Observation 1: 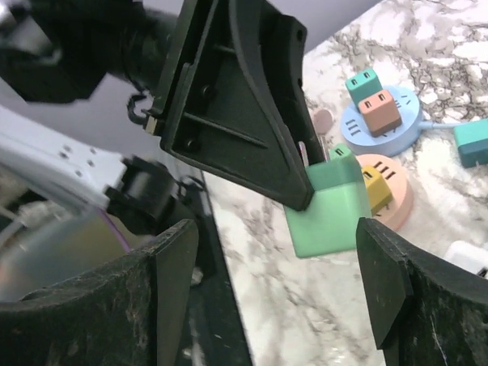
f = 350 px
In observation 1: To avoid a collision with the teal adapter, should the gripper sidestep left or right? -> Left
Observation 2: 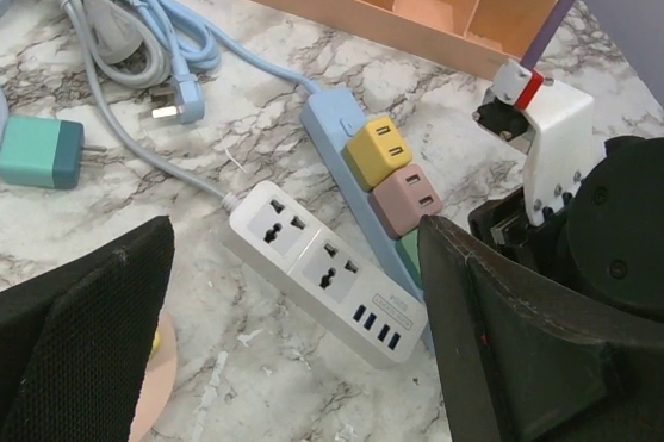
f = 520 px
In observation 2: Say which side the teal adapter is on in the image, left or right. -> Left
